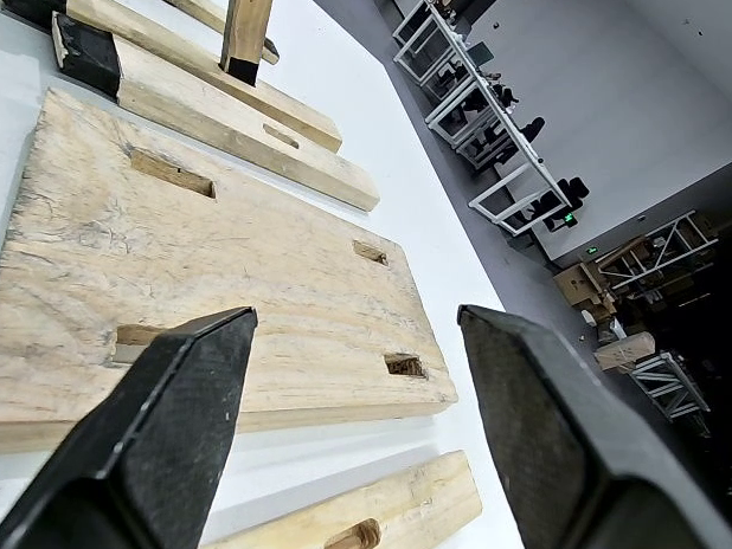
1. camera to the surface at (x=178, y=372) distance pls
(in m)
I'd estimate 0.063 m.
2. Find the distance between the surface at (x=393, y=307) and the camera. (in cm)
24.0 cm, roughly.
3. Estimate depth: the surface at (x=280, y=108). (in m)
0.292 m.
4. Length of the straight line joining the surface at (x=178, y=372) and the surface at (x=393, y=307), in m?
Roughly 0.185 m in a straight line.
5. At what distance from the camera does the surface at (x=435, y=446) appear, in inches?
9.1 in, roughly.
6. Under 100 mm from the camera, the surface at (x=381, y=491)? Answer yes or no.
No.
